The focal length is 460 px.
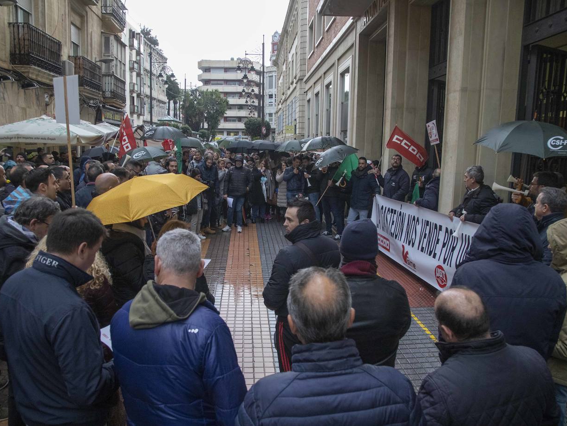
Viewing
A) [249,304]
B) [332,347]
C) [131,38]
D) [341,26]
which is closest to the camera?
[332,347]

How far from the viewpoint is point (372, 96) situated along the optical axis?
15.3 m

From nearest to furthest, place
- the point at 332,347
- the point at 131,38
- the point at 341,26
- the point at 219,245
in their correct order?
the point at 332,347 < the point at 219,245 < the point at 341,26 < the point at 131,38

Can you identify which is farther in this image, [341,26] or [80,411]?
[341,26]

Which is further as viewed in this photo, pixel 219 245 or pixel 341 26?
pixel 341 26

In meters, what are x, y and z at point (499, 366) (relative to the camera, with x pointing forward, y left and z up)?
(2.00, -0.92, -0.65)

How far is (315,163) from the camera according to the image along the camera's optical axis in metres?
11.6

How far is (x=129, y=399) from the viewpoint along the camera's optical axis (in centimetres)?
212

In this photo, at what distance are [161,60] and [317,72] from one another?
50516 millimetres

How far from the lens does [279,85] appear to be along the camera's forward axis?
52.2m

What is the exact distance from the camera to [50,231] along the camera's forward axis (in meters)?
2.32

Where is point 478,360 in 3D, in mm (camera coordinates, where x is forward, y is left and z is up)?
(2016, -835, -633)

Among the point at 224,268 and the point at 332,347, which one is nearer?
the point at 332,347

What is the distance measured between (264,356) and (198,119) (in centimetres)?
6890

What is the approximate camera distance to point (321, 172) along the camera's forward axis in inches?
444

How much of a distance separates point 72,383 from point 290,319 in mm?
1073

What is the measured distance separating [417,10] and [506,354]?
10.8 metres

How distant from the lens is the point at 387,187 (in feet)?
31.2

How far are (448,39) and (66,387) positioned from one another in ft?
30.2

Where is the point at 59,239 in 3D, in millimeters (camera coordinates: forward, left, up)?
(2279, 1118, -133)

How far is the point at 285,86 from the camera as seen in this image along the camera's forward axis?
42835 mm

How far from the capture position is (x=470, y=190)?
651 cm

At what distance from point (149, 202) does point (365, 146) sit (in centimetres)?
1192
